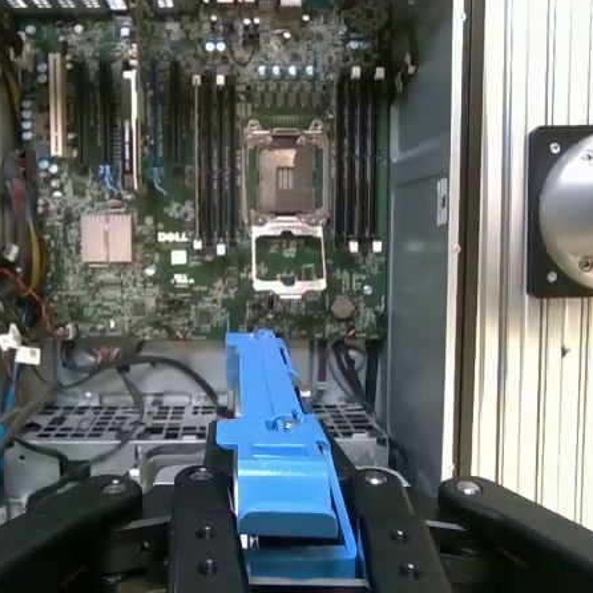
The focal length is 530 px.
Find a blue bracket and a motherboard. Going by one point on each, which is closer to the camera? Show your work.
Blue bracket: at (287, 483), depth ~ 10.8 cm
Motherboard: at (205, 141), depth ~ 46.1 cm
Compare the depths: 10.8 < 46.1
Closer: blue bracket
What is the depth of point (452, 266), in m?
0.330
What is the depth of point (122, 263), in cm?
47.1
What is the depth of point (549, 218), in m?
0.486
